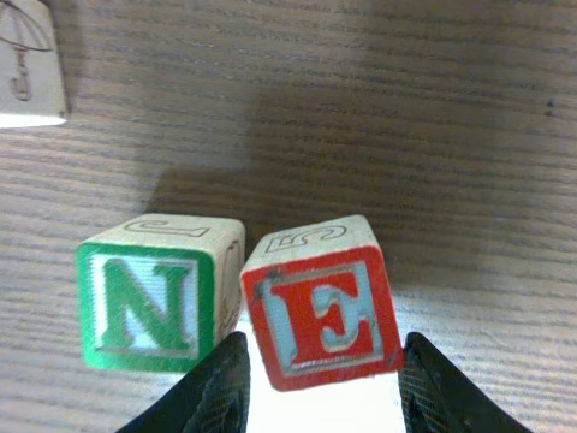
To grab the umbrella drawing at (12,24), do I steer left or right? Pretty sure it's left.
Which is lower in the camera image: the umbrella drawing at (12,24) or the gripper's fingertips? The gripper's fingertips are lower in the camera image.
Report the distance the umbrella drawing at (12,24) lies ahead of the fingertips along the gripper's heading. 1.0 in more.
